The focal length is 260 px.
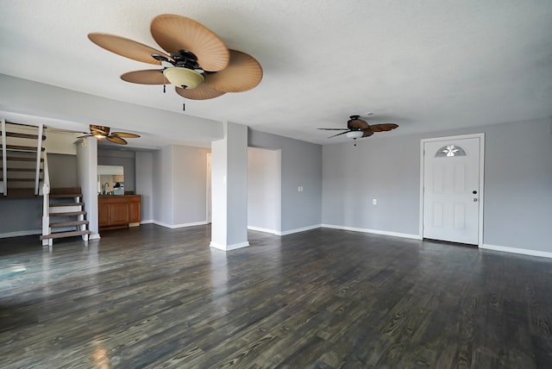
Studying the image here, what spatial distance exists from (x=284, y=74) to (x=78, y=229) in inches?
231

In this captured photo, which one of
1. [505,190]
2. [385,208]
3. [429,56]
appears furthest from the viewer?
[385,208]

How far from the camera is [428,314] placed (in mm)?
2459

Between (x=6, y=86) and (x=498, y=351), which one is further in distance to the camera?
(x=6, y=86)

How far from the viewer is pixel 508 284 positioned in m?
3.16

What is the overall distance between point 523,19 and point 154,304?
3.74m

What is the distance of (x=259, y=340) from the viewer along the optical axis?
2055mm

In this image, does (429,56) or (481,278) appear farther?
(481,278)

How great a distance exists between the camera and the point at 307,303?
266 centimetres

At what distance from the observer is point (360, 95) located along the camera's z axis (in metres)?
3.17

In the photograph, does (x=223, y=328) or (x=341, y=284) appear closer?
(x=223, y=328)

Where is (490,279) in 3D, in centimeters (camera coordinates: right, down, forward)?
(272, 121, 332)

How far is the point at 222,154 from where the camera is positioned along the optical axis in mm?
4688

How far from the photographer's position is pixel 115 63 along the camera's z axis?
236 cm

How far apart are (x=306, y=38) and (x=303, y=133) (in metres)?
3.67

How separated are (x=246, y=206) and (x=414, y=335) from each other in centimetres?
341

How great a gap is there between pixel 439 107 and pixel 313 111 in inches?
68.2

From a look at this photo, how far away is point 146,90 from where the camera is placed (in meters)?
2.99

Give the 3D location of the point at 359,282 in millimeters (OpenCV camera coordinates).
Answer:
(1026, 1207, 3227)

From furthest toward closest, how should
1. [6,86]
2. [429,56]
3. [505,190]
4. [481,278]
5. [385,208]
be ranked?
[385,208] → [505,190] → [481,278] → [6,86] → [429,56]

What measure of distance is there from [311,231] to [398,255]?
241 cm

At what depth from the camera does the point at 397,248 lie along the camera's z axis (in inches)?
190

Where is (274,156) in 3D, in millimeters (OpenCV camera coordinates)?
(-30, -657, 6133)
